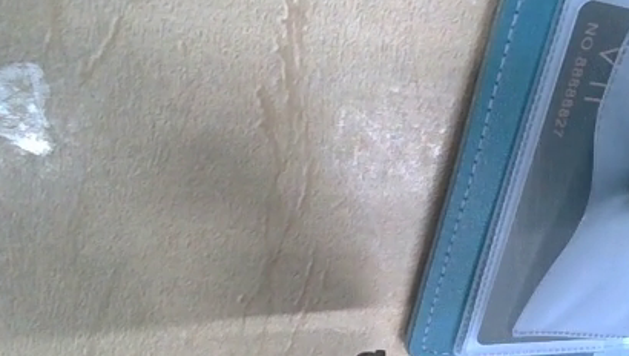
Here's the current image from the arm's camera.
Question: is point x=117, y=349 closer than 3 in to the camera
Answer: No

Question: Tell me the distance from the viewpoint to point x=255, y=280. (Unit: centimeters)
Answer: Approximately 15.7 cm.

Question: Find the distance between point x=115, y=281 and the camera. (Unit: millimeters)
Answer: Maybe 152 mm.

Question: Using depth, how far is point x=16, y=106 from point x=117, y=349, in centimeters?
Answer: Straight line: 5.9 cm.

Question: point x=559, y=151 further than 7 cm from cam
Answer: Yes

